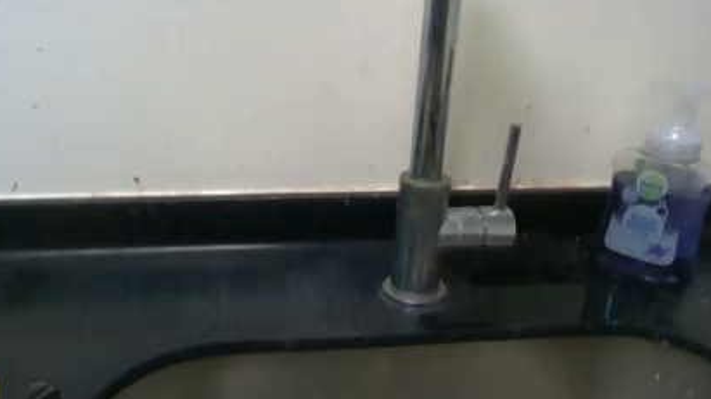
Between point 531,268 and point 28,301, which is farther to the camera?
point 531,268

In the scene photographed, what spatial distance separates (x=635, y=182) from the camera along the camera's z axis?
1.550 feet

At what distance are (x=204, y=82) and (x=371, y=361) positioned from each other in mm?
251

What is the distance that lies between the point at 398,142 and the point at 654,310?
0.242 metres

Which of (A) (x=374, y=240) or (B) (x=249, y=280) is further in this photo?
(A) (x=374, y=240)

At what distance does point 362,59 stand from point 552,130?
0.187 m

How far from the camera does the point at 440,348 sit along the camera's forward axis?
39.3 centimetres

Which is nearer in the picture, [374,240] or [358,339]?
[358,339]

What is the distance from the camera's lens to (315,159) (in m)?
0.489

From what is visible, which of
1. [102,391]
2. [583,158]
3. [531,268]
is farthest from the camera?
[583,158]

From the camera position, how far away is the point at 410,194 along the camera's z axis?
0.401 metres

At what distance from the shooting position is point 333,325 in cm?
39.6

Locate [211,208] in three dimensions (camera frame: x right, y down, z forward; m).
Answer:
(-0.122, 0.008, 0.478)

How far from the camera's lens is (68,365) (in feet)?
1.125

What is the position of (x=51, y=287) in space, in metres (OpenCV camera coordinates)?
(-0.232, 0.067, 0.421)

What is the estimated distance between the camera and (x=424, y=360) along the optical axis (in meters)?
0.393

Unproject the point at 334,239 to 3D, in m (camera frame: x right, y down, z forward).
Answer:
(-0.019, 0.036, 0.505)

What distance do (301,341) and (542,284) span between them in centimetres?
20.8

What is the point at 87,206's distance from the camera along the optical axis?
46.1cm

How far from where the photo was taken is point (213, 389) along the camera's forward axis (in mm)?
368

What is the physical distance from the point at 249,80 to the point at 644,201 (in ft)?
1.098

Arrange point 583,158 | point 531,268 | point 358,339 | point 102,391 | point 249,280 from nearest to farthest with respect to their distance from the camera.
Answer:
point 102,391, point 358,339, point 249,280, point 531,268, point 583,158

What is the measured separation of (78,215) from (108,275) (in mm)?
61
